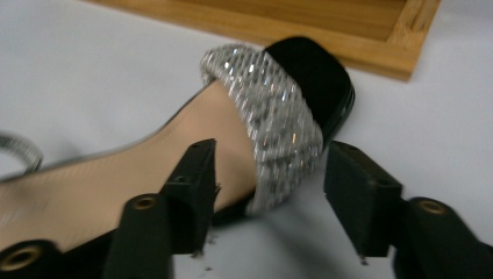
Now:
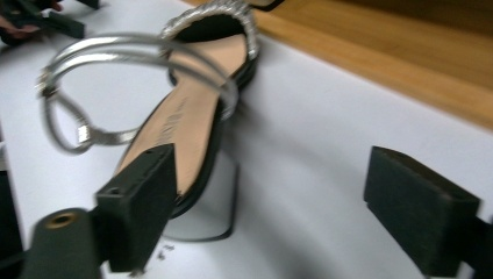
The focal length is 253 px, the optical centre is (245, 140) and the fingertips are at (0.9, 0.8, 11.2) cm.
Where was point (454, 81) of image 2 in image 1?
[322, 31]
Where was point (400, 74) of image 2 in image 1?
[278, 33]
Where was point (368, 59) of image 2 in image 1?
[249, 24]
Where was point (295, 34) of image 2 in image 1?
[181, 11]
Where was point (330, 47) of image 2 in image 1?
[214, 18]
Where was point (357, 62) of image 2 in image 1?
[239, 28]
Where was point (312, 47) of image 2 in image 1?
[197, 21]
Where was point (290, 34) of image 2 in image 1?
[175, 12]
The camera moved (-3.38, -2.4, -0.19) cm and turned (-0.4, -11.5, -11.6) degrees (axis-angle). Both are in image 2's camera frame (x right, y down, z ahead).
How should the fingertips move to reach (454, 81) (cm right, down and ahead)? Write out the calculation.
In image 1: (322, 31)
Lens distortion: small
With the camera's turn undone = (322, 31) rotated by (0.4, 11.5, 11.6) degrees = (406, 43)
Shift in x = 406 - 454 = -48 px
Pixels from centre = 406 - 245 = 161 px
Depth = (focal length × move right - pixels from centre × move ahead) / shift = (253 × (-3.38) - 161 × (-0.19)) / (-48) = (-855.14 - (-30.59)) / (-48) = -824.55 / (-48) = 17.2 cm
Right of the camera = (x - centre x) × depth / focal length = (454 - 245) × 17.2 / 253 = 14.2 cm
Down from the camera = (y - centre y) × depth / focal length = (81 - 140) × 17.2 / 253 = -4.0 cm
Offset = (right, down, depth) - fingertips = (14.2, -4.0, 17.2) - (0.9, 0.8, 11.2) = (13.3, -4.8, 6.0) cm
Between the fingers? no
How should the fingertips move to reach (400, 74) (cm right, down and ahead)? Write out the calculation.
In image 1: (278, 33)
Lens distortion: small
With the camera's turn undone = (278, 33) rotated by (0.4, 11.5, 11.6) degrees = (355, 39)
Shift in x = 355 - 400 = -45 px
Pixels from centre = 355 - 245 = 110 px
Depth = (focal length × move right - pixels from centre × move ahead) / shift = (253 × (-3.38) - 110 × (-0.19)) / (-45) = (-855.14 - (-20.9)) / (-45) = -834.24 / (-45) = 18.5 cm
Right of the camera ≈ 11.5 cm
Down from the camera ≈ -4.8 cm
Offset = (right, down, depth) - fingertips = (11.5, -4.8, 18.5) - (0.9, 0.8, 11.2) = (10.6, -5.6, 7.3) cm
Between the fingers? no
